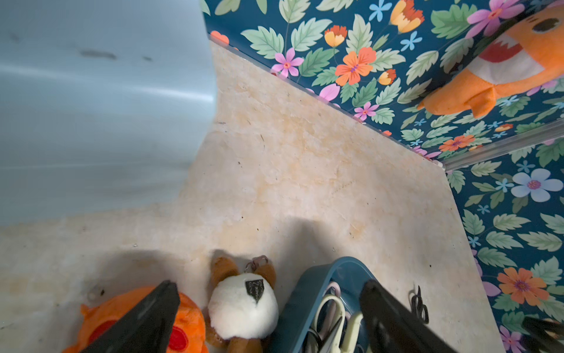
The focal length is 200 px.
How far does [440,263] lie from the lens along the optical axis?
0.481m

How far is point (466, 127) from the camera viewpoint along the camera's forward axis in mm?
580

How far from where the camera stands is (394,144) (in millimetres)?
560

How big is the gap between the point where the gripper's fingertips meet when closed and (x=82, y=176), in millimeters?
118

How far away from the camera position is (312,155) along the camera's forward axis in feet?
1.193

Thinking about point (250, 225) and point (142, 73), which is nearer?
point (142, 73)

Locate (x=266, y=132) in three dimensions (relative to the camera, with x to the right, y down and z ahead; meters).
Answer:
(-0.011, -0.070, 0.322)

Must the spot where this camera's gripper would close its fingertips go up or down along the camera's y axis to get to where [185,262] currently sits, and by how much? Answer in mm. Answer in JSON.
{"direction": "down", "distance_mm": 31}

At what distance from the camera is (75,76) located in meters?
0.062

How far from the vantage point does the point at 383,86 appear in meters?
0.449

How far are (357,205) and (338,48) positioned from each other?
284mm

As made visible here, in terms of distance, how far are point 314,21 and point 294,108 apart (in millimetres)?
135

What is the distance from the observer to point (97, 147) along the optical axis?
8.9 cm

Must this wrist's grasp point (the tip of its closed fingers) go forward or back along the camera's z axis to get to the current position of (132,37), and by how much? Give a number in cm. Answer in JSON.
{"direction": "back", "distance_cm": 2.5}

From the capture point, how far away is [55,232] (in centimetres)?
16.2

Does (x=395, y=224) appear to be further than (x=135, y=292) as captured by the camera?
Yes

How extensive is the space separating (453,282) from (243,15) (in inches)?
28.28

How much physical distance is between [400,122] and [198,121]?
626 mm

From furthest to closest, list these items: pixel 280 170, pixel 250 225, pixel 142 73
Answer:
pixel 280 170 → pixel 250 225 → pixel 142 73

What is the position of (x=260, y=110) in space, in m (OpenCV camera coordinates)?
(-0.021, -0.106, 0.329)

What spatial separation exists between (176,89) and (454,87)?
0.502m

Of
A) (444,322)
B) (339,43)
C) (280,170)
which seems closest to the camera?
(280,170)

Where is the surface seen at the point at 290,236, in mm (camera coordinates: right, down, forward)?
(25, 78, 280)

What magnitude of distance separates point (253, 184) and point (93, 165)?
0.611ft

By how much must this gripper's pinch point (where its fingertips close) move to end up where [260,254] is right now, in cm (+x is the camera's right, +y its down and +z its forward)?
(-1.6, 3.9, 15.3)

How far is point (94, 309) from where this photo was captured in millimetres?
145

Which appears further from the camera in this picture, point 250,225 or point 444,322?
point 444,322
